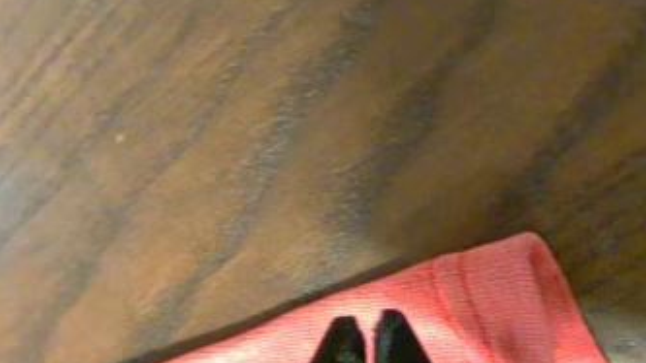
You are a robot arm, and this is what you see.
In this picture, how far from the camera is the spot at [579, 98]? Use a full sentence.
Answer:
The spot at [579, 98] sits 102 mm from the camera.
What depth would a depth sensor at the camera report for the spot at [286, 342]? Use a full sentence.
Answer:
In camera coordinates, the spot at [286, 342] has a depth of 134 mm.
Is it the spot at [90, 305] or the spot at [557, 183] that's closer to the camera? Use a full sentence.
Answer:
Of the two, the spot at [90, 305] and the spot at [557, 183], the one nearest the camera is the spot at [557, 183].
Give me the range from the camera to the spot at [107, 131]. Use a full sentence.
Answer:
The depth at the spot at [107, 131] is 152 mm.
